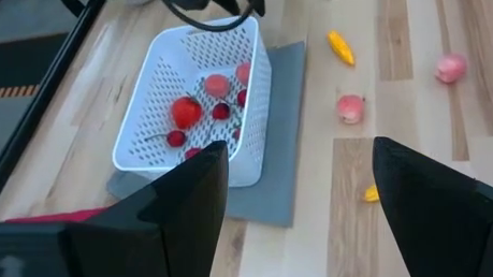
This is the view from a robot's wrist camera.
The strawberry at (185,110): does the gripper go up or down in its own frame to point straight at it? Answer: It's down.
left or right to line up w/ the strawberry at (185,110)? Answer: Going by the photo, left.
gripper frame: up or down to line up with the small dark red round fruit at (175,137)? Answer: It's down in the gripper's frame.
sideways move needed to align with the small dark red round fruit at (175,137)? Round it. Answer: Something like 13 centimetres left.
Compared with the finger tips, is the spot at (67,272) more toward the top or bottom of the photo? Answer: The spot at (67,272) is nearer the bottom of the photo than the finger tips.
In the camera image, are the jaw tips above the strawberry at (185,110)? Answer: No.
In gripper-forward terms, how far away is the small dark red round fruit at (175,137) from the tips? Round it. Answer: About 30 centimetres along the axis.
